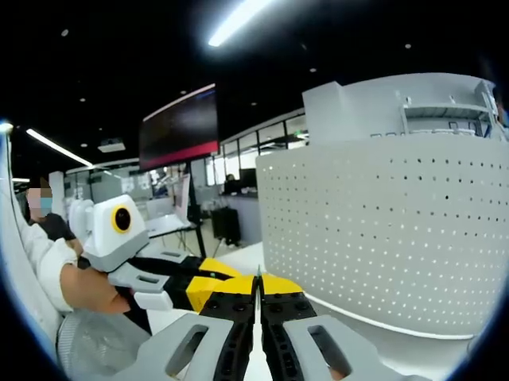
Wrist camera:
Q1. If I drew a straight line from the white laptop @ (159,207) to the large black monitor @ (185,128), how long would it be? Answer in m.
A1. 3.599m

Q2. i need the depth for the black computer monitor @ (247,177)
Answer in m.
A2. 3.045m

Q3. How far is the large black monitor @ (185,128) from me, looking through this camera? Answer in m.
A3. 0.695m

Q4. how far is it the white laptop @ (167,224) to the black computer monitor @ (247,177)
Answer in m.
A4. 2.311m

